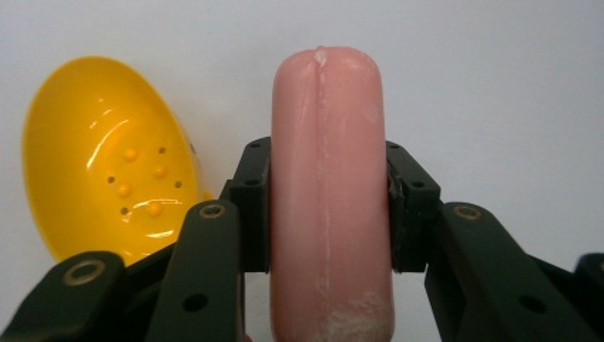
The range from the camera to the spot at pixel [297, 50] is 8.8 in.
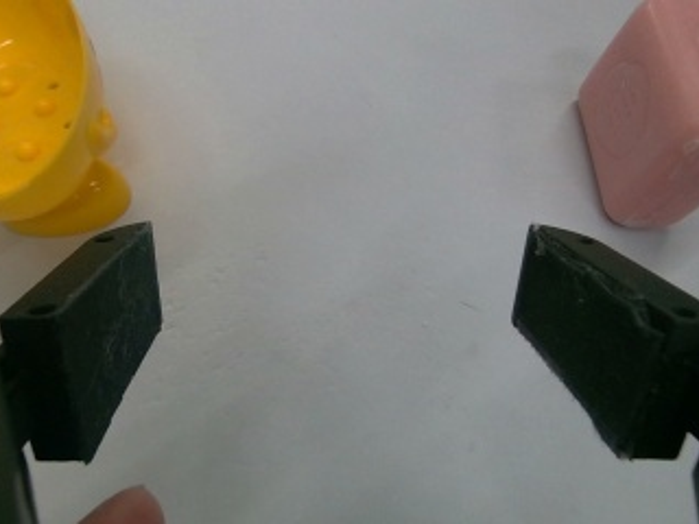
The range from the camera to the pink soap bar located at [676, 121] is 6.4 in.
